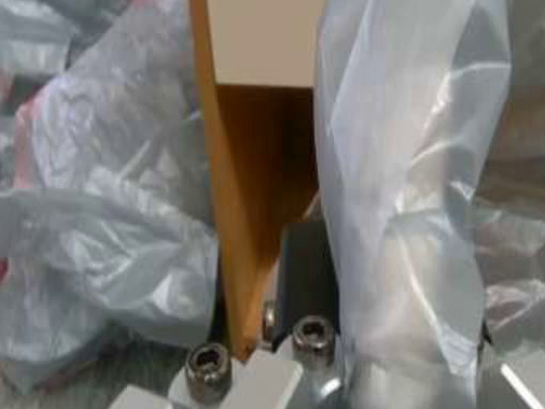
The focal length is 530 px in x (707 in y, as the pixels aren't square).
> What distance separates the spot at pixel 49,61 from the camera? Round it.
It's 69 centimetres away.
> Which lies at a shorter distance from the camera: the spot at pixel 135,137 or the spot at pixel 212,136?
The spot at pixel 212,136 is the nearer one.
> What is the direct line distance between the spot at pixel 85,0 and the spot at pixel 49,61? Round it.
~9 centimetres
> how far away is the spot at pixel 85,0 from the camera in this shot
Round it.
I'd say 74 centimetres.
